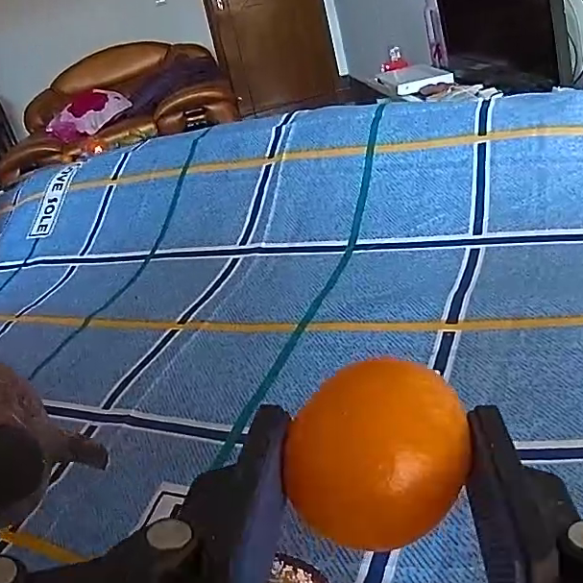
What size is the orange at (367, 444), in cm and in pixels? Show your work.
True size ≈ 3.4 cm
Endpoints: (315, 392), (441, 518)
Size in the image = √((441 - 315)² + (518 - 392)²) = 178 px
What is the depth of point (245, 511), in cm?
8.4
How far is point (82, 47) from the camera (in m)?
3.672
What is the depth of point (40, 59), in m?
3.596
